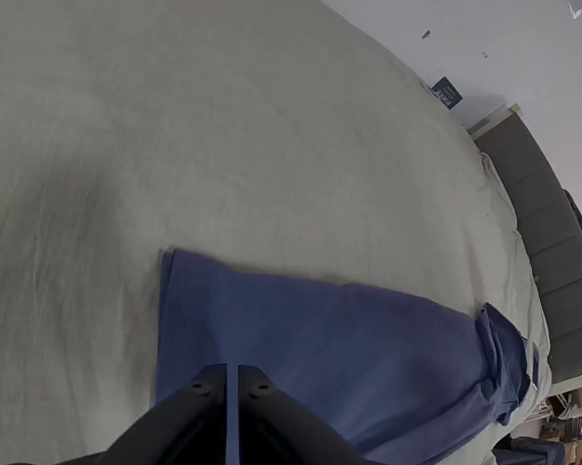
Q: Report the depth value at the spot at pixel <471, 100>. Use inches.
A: 47.3 in from the camera.
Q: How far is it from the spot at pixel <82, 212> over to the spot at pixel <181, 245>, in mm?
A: Straight line: 57 mm.
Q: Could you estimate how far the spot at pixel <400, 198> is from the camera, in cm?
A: It's about 37.3 cm away.
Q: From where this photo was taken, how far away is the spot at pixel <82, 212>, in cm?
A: Maybe 12.6 cm.
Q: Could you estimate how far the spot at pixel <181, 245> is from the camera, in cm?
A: 15.7 cm or so.
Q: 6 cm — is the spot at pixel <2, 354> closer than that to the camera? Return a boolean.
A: False
